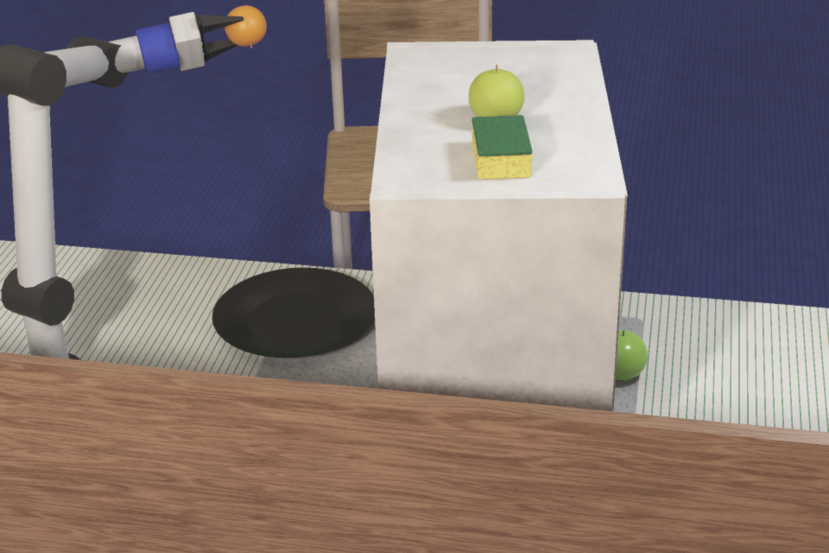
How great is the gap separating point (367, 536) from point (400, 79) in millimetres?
715

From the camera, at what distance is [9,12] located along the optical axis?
5.80 m

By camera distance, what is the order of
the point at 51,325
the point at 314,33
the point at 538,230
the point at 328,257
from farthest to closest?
the point at 314,33, the point at 328,257, the point at 51,325, the point at 538,230

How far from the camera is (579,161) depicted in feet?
5.76

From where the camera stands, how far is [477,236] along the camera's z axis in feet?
5.60

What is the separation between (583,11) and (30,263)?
13.150 feet

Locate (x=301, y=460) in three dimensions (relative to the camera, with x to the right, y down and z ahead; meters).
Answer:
(-0.116, 0.189, 1.475)

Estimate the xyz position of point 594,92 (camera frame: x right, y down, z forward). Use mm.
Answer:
(243, -248, 1926)

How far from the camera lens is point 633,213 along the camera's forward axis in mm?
4283

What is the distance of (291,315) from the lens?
2254 mm

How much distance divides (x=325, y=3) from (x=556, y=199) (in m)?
2.04

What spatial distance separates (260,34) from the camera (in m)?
2.28

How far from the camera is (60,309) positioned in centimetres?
202.2

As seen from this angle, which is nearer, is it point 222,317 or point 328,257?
point 222,317

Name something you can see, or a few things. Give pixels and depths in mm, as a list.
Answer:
- plate (294, 312): 2263 mm

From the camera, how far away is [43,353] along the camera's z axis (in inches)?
80.79

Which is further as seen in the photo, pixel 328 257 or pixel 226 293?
pixel 328 257

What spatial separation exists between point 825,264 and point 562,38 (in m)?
1.77
